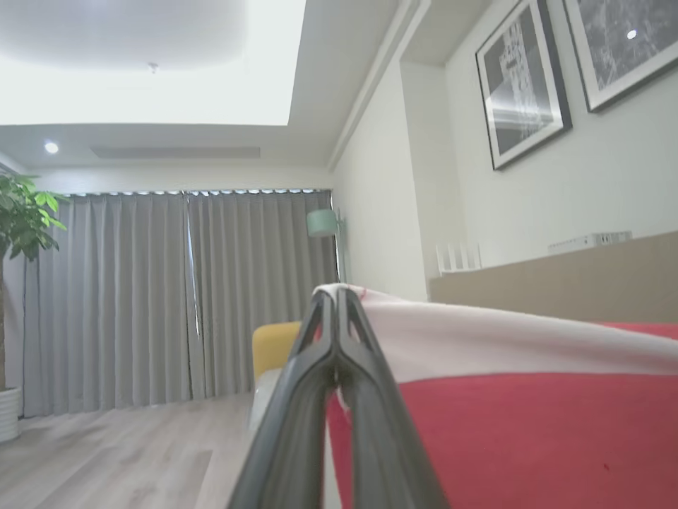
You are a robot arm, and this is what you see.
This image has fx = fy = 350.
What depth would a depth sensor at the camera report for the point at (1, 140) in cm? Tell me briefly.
281 cm or so.
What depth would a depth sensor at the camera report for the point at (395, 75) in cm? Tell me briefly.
211 cm or so.
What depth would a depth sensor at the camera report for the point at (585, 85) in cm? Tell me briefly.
120 cm or so.
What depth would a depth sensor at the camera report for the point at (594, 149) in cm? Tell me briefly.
120 cm or so.
